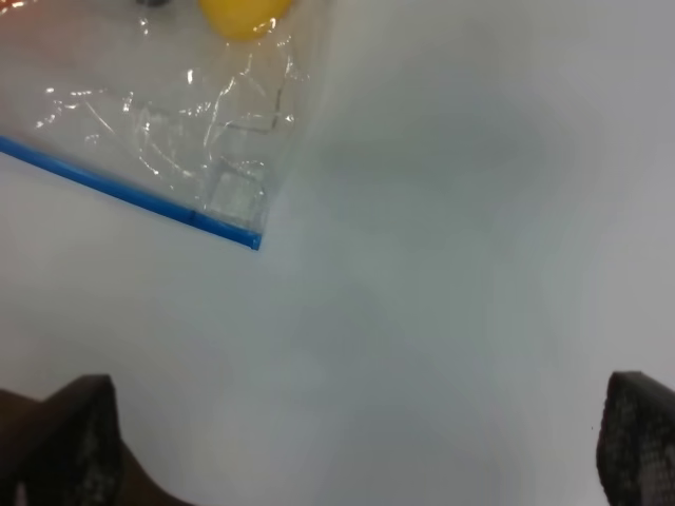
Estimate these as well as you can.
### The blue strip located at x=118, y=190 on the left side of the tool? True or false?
True

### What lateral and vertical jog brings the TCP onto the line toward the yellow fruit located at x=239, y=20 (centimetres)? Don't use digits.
Seven centimetres to the left, then six centimetres up

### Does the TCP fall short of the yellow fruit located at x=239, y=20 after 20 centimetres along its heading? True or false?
True

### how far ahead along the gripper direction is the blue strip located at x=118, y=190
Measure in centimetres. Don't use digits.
Twenty-nine centimetres

